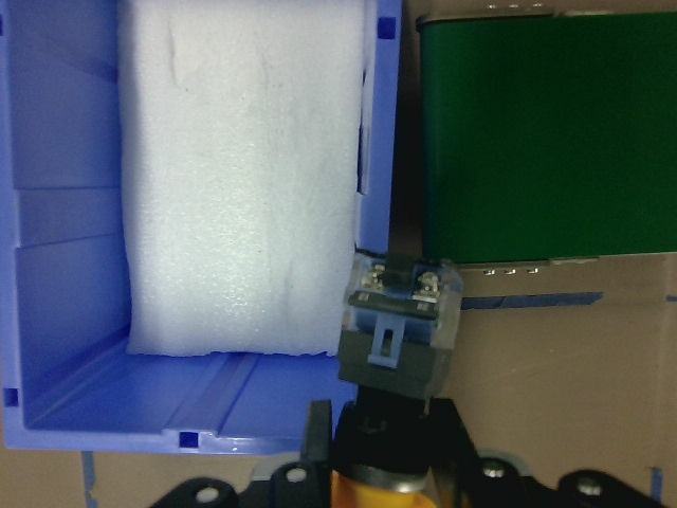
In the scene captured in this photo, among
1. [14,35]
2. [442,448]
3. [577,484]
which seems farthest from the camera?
[14,35]

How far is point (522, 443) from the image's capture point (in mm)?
408

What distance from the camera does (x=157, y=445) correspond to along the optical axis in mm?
260

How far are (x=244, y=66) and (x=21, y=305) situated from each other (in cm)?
20.4

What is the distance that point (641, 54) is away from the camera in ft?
0.986

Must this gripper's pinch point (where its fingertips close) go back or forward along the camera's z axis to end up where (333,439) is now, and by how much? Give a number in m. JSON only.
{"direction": "back", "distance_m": 0.020}

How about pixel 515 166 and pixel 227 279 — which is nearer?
pixel 515 166

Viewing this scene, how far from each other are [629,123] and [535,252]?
9.8 centimetres

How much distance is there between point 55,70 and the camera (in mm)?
278

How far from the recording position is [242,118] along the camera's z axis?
0.342 m

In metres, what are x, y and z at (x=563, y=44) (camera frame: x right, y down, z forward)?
(0.136, -0.129, 0.299)

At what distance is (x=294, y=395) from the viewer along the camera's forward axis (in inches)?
12.18

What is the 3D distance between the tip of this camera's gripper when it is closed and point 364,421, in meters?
0.022

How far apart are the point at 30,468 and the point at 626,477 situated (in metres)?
0.504

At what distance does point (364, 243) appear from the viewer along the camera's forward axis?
0.248 meters

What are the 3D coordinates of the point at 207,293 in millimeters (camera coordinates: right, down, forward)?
(-97, 27, 356)

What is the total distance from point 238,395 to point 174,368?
6.7 centimetres

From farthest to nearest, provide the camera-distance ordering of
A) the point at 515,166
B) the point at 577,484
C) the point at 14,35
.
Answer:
the point at 515,166, the point at 14,35, the point at 577,484

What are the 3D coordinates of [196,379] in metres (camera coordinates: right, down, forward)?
(-0.096, 0.082, 0.326)

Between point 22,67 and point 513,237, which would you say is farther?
point 513,237

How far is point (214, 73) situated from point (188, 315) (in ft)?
0.567

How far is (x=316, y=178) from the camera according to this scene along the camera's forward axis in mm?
346

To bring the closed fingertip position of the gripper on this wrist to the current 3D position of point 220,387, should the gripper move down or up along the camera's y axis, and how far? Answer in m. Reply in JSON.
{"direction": "down", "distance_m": 0.027}

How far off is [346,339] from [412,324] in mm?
19

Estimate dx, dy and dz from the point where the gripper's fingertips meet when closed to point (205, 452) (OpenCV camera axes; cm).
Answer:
(-8.4, 4.6, 9.9)

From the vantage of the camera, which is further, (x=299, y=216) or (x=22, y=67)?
(x=299, y=216)

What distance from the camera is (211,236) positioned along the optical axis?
1.153ft
